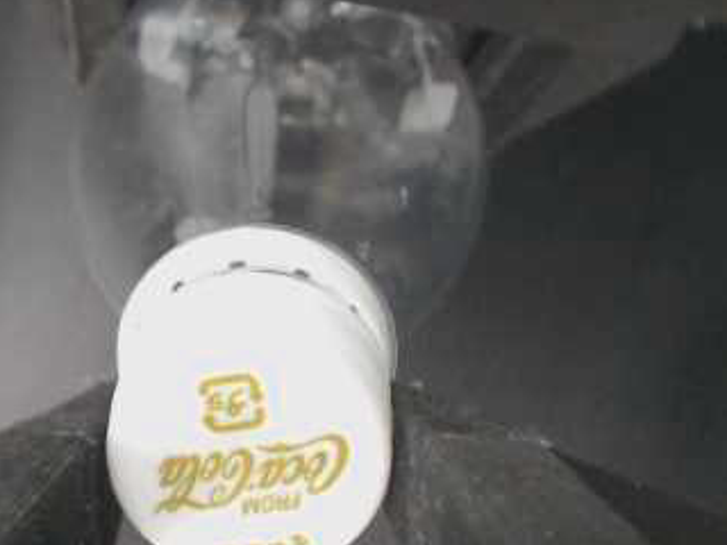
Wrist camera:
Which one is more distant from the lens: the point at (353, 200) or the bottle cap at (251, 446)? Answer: point at (353, 200)
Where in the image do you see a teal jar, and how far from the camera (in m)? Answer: Can't see any teal jar.
